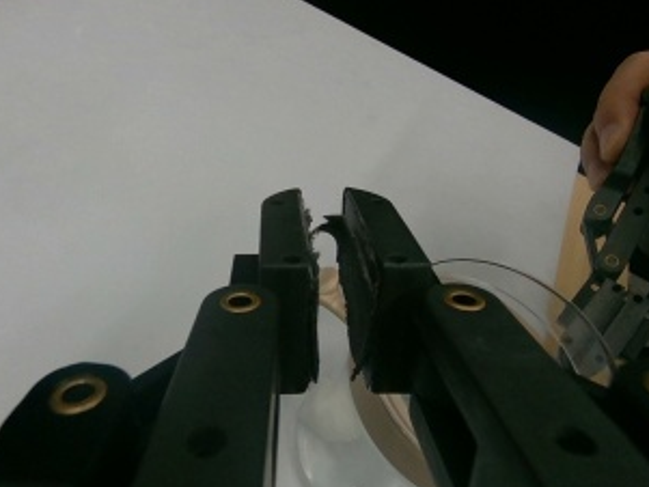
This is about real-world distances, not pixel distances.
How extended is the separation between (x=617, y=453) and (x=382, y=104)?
0.441m

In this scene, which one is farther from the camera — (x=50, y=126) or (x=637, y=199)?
(x=50, y=126)

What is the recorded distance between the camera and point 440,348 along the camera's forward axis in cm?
7.0

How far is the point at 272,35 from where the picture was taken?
1.596 ft

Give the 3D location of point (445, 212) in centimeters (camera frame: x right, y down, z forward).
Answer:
(9.6, -2.5, 38.2)

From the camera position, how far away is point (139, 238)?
0.268 m

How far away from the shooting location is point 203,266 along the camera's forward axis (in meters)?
0.272

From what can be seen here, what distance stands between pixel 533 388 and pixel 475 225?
339 mm

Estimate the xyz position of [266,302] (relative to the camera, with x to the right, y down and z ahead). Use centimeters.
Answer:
(-1.0, 1.0, 7.6)

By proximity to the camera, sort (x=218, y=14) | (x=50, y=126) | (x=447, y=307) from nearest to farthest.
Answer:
(x=447, y=307) < (x=50, y=126) < (x=218, y=14)

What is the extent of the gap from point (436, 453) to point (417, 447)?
70 millimetres

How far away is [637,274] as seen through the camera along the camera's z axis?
203 mm

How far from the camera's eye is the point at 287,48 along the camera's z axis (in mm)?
478

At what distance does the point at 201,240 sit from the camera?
0.284 metres

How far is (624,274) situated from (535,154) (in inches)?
12.68

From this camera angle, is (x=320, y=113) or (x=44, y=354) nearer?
(x=44, y=354)

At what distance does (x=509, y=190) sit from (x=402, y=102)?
0.448ft

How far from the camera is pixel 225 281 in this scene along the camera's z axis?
27.1 cm

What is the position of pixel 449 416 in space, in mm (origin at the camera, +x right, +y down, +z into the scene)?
(19, 27, 73)

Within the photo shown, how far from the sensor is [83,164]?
28.8cm

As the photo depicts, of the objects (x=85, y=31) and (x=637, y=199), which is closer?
(x=637, y=199)

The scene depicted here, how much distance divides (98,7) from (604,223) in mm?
443

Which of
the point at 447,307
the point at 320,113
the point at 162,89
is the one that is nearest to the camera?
the point at 447,307
